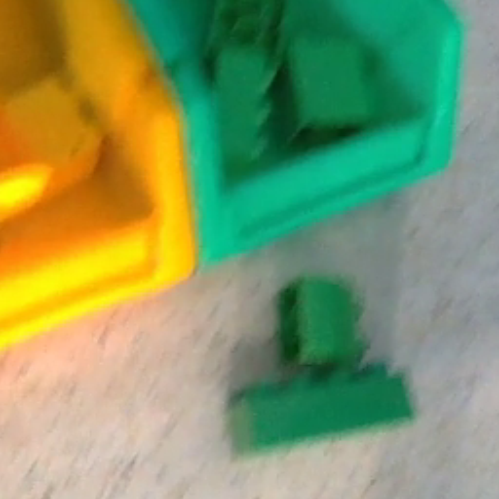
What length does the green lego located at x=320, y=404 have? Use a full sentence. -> In real life, the green lego located at x=320, y=404 is about 67 mm long.
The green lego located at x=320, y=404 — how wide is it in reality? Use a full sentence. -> The green lego located at x=320, y=404 is roughly 24 mm across.
